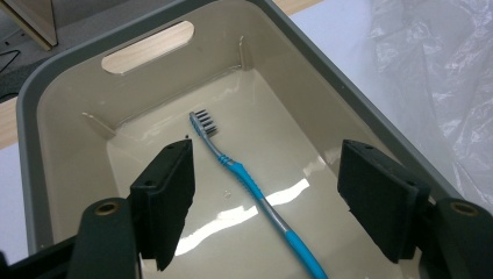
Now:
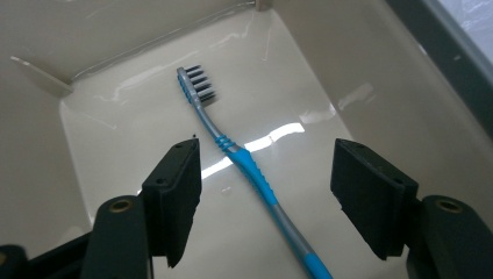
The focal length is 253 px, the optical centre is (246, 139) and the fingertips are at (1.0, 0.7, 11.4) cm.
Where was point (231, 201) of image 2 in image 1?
[231, 201]
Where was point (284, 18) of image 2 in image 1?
[263, 74]
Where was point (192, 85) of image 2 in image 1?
[200, 122]
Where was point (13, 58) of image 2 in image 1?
[83, 113]
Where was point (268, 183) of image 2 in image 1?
[256, 184]
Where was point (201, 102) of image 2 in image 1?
[207, 134]
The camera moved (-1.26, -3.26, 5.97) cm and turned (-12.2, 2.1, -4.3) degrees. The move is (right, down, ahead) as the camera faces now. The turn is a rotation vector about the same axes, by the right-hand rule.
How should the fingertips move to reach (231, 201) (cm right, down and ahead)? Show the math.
Same point in image 1: (231, 201)
Lens distortion: small
With the camera's turn undone = (231, 201) rotated by (12.2, -2.1, 4.3) degrees = (220, 144)
Shift in y = 144 - 201 = -57 px
Pixels from centre = 144 - 139 = 5 px
Depth = (focal length × move down - pixels from centre × move ahead) / shift = (253 × (-3.26) - 5 × 5.97) / (-57) = (-824.78 - 29.85) / (-57) = -854.63 / (-57) = 15.0 cm
Right of the camera = (x - centre x) × depth / focal length = (231 - 246) × 15.0 / 253 = -0.9 cm
Down from the camera = (y - centre y) × depth / focal length = (201 - 139) × 15.0 / 253 = 3.7 cm
Offset = (right, down, depth) - fingertips = (-0.9, 3.7, 15.0) - (1.0, 0.7, 11.4) = (-1.9, 3.0, 3.6) cm
Would closing now pinch that exact spot? no
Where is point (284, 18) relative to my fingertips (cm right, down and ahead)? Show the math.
Same point in image 1: (263, 74)
Lens distortion: small
With the camera's turn undone = (263, 74) rotated by (12.2, -2.1, 4.3) degrees = (262, 14)
Shift in x = 262 - 284 = -22 px
Pixels from centre = 262 - 246 = 16 px
Depth = (focal length × move right - pixels from centre × move ahead) / shift = (253 × (-1.26) - 16 × 5.97) / (-22) = (-318.78 - 95.52) / (-22) = -414.3 / (-22) = 18.8 cm
Right of the camera = (x - centre x) × depth / focal length = (284 - 246) × 18.8 / 253 = 2.8 cm
Down from the camera = (y - centre y) × depth / focal length = (18 - 139) × 18.8 / 253 = -9.0 cm
Offset = (right, down, depth) - fingertips = (2.8, -9.0, 18.8) - (1.0, 0.7, 11.4) = (1.8, -9.7, 7.4) cm
Would closing now pinch that exact spot? no
